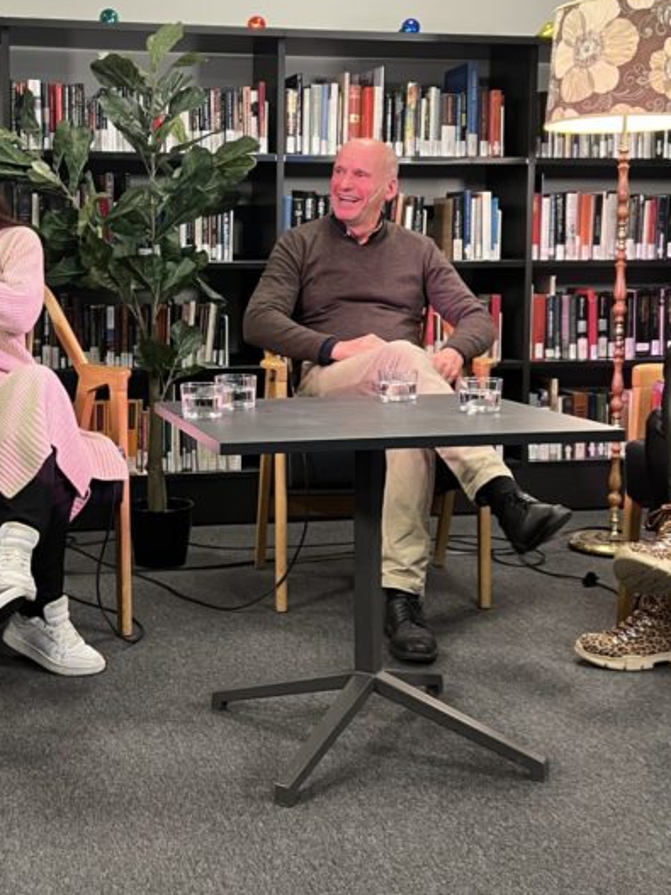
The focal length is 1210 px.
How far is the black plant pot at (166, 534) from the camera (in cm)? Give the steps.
Edge pixels: (170, 498), (170, 570)
Real size ≈ 21.0 cm
Size in pixels = 570 − 498 = 72 px
Depth = focal length × real size ÷ size in pixels = 1210 × 21.0 ÷ 72 = 352.9 cm
